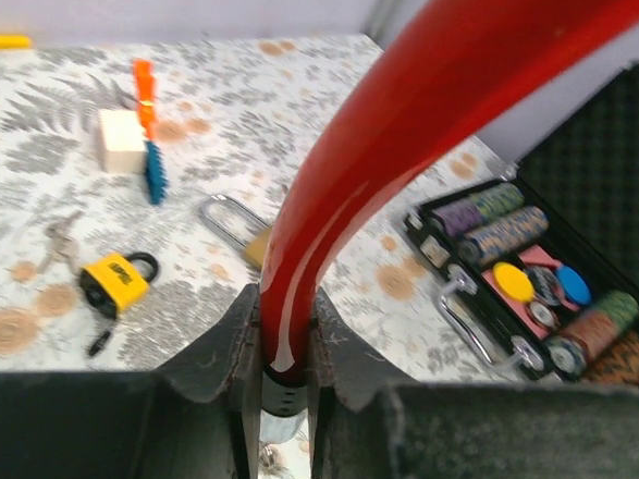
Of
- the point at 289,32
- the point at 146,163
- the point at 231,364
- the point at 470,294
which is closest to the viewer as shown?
the point at 231,364

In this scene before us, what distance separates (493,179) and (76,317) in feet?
1.794

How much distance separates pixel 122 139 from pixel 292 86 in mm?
312

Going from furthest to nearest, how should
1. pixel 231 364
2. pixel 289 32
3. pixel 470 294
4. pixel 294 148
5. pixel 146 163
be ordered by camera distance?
pixel 289 32 → pixel 294 148 → pixel 470 294 → pixel 146 163 → pixel 231 364

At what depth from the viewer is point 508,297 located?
1.752 ft

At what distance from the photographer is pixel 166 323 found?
390 millimetres

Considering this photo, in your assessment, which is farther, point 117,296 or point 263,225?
point 263,225

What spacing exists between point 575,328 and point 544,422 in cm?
55.4

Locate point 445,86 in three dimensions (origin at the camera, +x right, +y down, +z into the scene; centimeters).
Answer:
(1.3, -1.6, 4.9)

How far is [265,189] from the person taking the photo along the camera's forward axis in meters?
0.537

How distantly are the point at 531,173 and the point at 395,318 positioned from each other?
13.21 inches

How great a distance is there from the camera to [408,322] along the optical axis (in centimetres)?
48.9

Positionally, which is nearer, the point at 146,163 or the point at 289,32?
the point at 146,163

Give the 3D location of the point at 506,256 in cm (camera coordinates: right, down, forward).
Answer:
(22.8, 2.0, 58.5)

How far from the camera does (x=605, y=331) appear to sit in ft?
1.709

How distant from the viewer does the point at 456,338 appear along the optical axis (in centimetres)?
50.0

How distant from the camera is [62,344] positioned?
348mm

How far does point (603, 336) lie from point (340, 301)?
0.289m

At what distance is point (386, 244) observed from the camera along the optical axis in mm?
553

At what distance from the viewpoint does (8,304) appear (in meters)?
0.351

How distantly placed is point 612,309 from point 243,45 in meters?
0.624

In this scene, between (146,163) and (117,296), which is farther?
(146,163)

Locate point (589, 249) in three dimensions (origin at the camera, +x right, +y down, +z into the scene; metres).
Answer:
(0.352, 0.013, 0.630)
